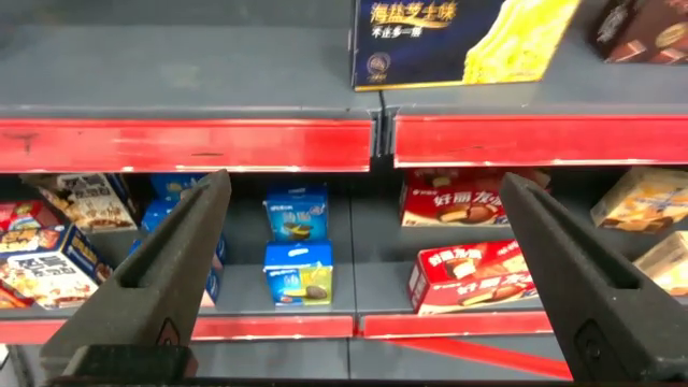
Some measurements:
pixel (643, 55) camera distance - 0.295 m
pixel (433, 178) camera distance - 0.613 m
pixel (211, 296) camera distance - 0.570 m
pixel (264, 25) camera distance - 0.356 m
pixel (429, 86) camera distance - 0.275 m
